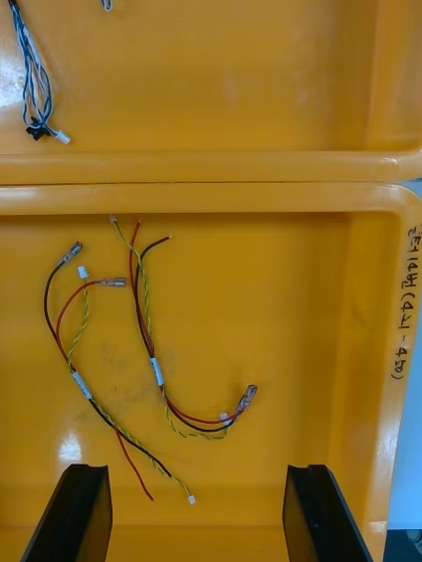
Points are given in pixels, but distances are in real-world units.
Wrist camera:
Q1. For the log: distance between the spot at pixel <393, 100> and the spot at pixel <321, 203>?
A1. 78 millimeters

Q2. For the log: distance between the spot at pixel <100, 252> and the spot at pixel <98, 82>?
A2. 109 millimeters

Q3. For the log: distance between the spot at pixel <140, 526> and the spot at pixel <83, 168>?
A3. 301 millimeters

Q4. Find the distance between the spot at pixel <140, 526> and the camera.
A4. 333 millimeters

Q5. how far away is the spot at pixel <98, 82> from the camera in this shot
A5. 247 millimeters

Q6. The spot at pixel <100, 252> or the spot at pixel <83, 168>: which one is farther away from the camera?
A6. The spot at pixel <100, 252>

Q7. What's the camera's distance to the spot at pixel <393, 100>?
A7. 223 millimeters

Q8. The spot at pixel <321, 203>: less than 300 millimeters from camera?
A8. Yes

